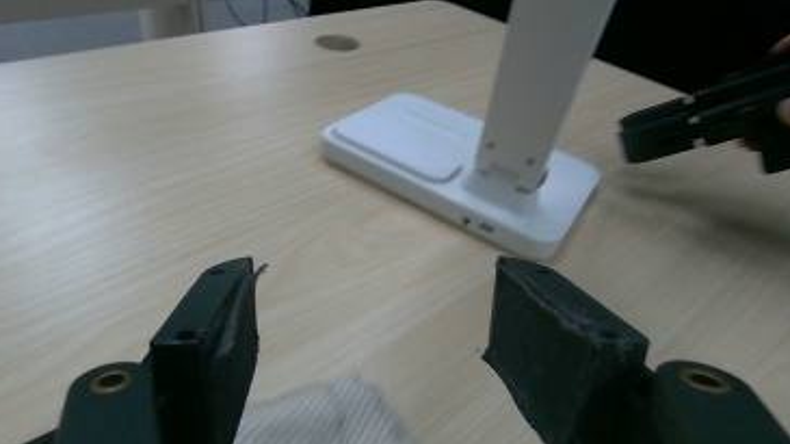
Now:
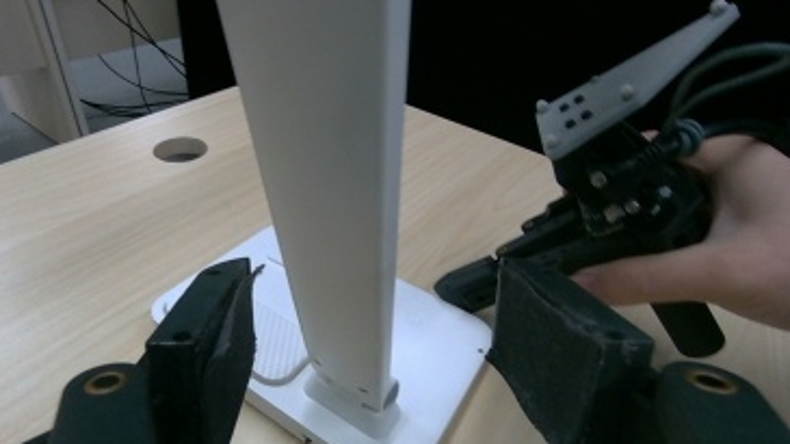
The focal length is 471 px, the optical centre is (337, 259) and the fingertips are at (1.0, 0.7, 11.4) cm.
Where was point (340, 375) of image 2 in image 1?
[504, 158]
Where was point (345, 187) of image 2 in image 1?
out of view
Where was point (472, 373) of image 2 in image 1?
[591, 188]
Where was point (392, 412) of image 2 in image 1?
[536, 198]
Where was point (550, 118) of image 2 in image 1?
out of view
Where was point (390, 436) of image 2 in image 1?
[535, 214]
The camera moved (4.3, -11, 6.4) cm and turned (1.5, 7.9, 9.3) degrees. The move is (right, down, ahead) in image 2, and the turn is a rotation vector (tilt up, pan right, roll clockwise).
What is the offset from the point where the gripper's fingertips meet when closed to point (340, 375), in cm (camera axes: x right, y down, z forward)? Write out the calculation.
Same point in image 1: (504, 158)
Lens distortion: small
Corrected for the turn = (504, 158) rotated by (-1.5, -7.9, -9.3) degrees = (417, 155)
Disparity in y = 155 - 375 = -220 px
Pixels from centre = 155 - 259 = -104 px
Depth = (focal length * move down - pixels from centre * move ahead) / disparity = (471 * (-11) - (-104) * 6.4) / (-220) = (-5181 - (-665.6)) / (-220) = -4515.4 / (-220) = 20.5 cm
Right of the camera = (x - centre x) * depth / focal length = (340 - 337) * 20.5 / 471 = 0.1 cm
Down from the camera = (y - centre y) * depth / focal length = (375 - 259) * 20.5 / 471 = 5.0 cm
From the fingertips = (right, down, depth) - fingertips = (0.1, 5.0, 20.5) - (1.0, 0.7, 11.4) = (-0.9, 4.3, 9.1) cm
Is that point where the fingertips would close? no
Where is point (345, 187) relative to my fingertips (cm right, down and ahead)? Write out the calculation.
Same point in image 1: out of view, so can't triangulate
Estimated depth ~ 11.9 cm
Right of the camera = (x - centre x) * depth / focal length = (345 - 337) * 11.9 / 471 = 0.2 cm
Down from the camera = (y - centre y) * depth / focal length = (187 - 259) * 11.9 / 471 = -1.8 cm
From the fingertips = (right, down, depth) - fingertips = (0.2, -1.8, 11.9) - (1.0, 0.7, 11.4) = (-0.8, -2.5, 0.5) cm
Is that point where the fingertips would close? no
